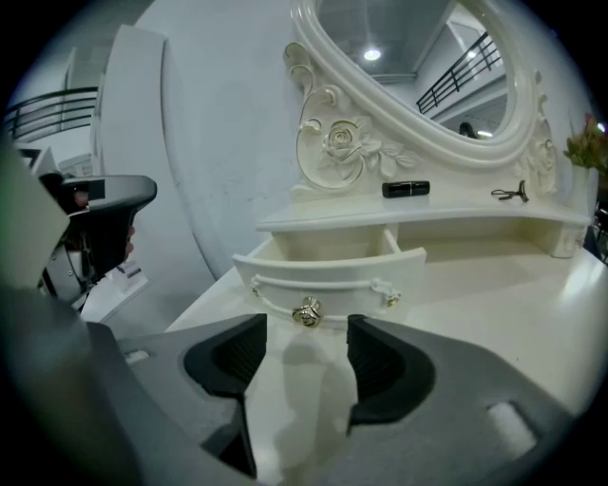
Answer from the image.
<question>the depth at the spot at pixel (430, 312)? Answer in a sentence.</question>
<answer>The camera sees the spot at pixel (430, 312) at a depth of 11.2 centimeters.</answer>
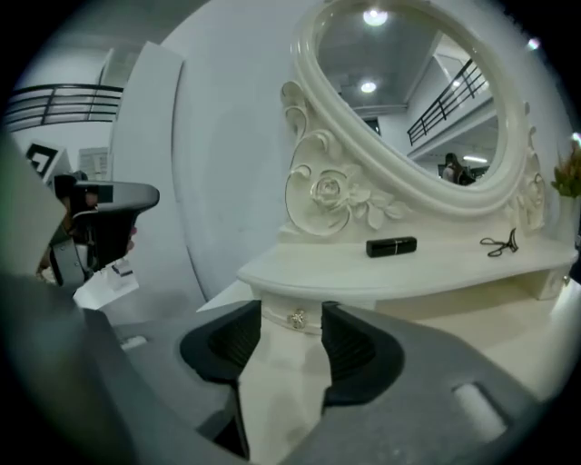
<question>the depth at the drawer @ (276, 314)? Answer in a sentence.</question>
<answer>The camera sees the drawer @ (276, 314) at a depth of 18.4 centimeters.</answer>
